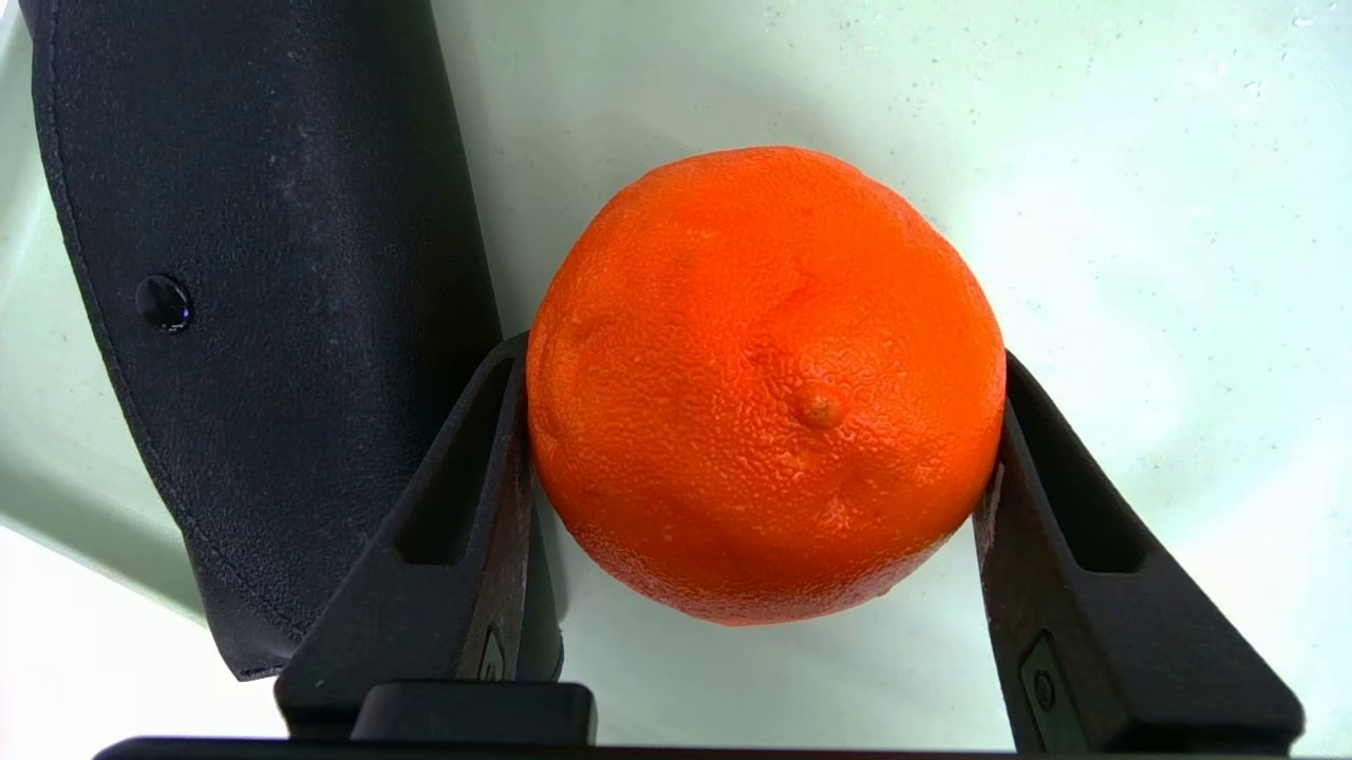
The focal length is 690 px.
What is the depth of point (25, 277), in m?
0.155
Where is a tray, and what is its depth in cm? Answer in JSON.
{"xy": [1114, 144], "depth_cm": 14.0}
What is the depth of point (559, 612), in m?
0.163
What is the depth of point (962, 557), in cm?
15.6
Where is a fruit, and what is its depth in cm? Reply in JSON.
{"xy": [767, 352], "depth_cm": 8.0}
